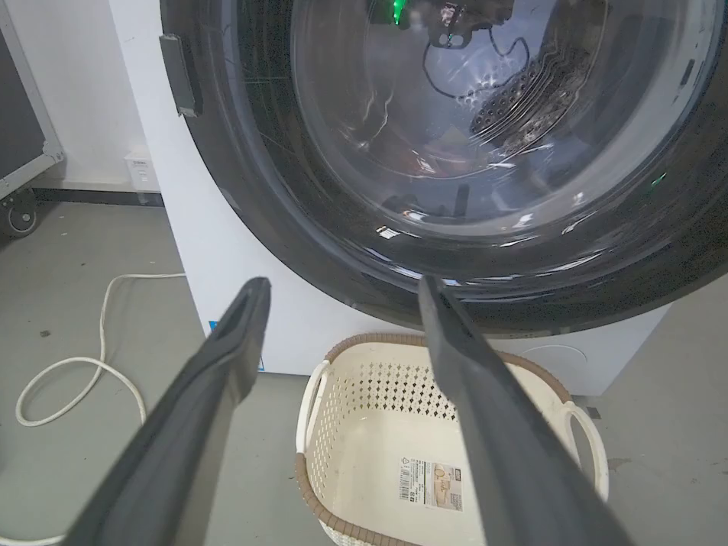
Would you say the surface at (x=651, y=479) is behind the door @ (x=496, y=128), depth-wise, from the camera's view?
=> Yes.
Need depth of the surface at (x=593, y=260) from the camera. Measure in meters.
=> 0.358 m from the camera.
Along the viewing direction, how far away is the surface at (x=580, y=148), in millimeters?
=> Close to 358 mm.
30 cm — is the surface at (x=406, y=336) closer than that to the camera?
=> No.
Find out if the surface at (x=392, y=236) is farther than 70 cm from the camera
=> No.
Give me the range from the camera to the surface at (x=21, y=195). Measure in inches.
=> I'd say 35.0 in.
